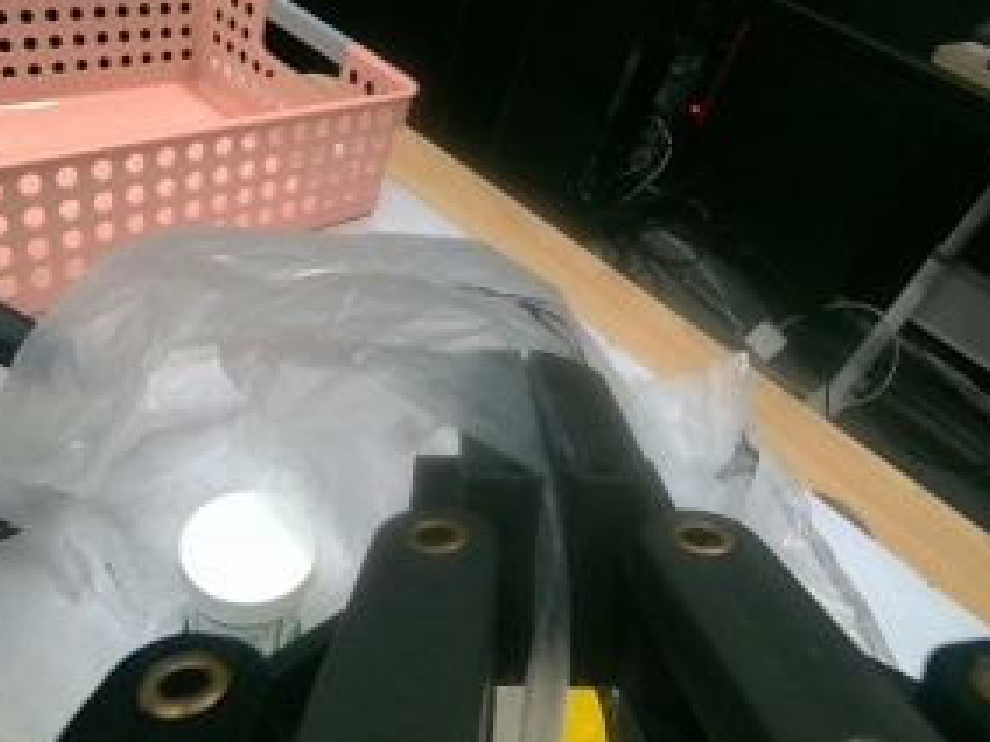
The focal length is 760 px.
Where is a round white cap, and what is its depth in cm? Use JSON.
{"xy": [246, 537], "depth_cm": 22.5}
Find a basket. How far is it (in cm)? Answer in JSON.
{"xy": [82, 106], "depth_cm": 48.3}
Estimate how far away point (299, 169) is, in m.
0.400
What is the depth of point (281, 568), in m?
0.220
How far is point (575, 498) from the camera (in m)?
0.081
